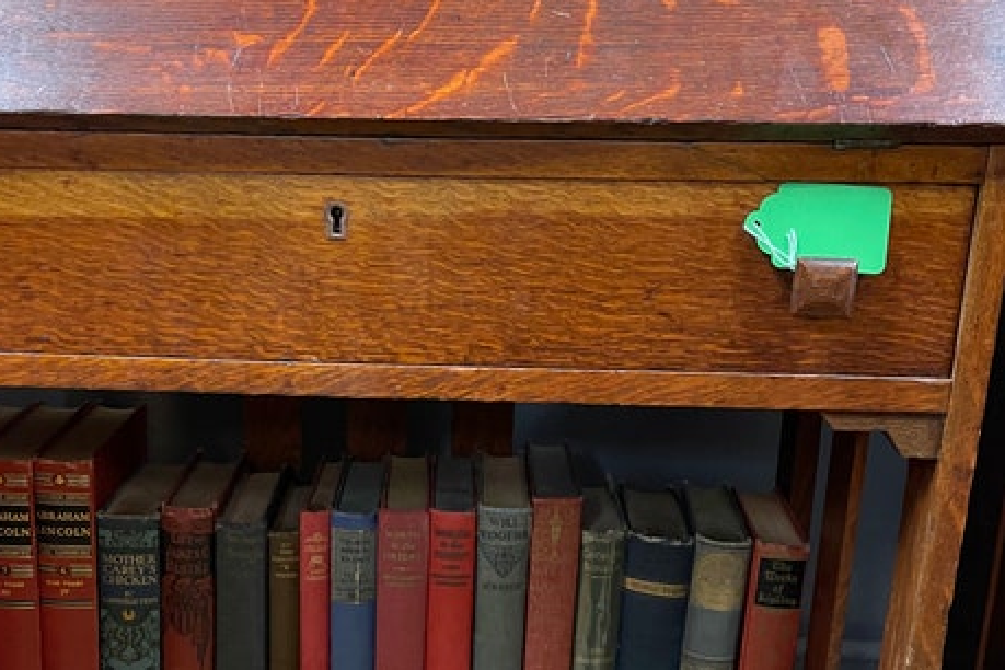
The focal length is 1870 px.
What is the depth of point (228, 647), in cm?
145.2
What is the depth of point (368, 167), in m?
1.125
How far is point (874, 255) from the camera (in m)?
1.116
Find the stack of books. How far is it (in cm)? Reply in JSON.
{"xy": [344, 603], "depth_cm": 143.2}
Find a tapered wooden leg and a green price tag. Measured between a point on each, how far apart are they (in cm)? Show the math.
Tapered wooden leg: pixel (813, 660), depth ≈ 145.3 cm
Green price tag: pixel (824, 224), depth ≈ 111.5 cm
Offset in the image plane ≈ 31.1 cm
Depth offset = 145.3 - 111.5 = 33.8 cm
Total distance = √(offset in the image plane² + depth offset²) = √(31.1² + 33.8²) = 45.9 cm
